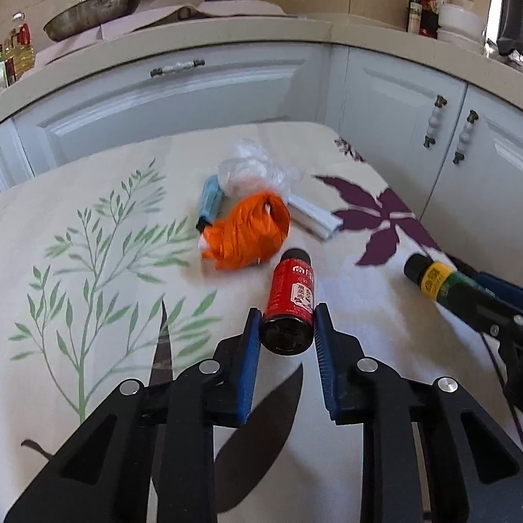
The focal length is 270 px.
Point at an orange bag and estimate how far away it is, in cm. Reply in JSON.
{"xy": [251, 235], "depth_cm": 15.2}
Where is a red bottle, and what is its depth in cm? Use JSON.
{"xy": [287, 325], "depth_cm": 10.7}
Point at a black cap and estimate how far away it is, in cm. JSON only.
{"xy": [417, 262], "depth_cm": 15.4}
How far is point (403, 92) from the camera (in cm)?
47.1
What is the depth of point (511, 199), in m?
0.357
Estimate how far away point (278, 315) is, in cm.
10.7
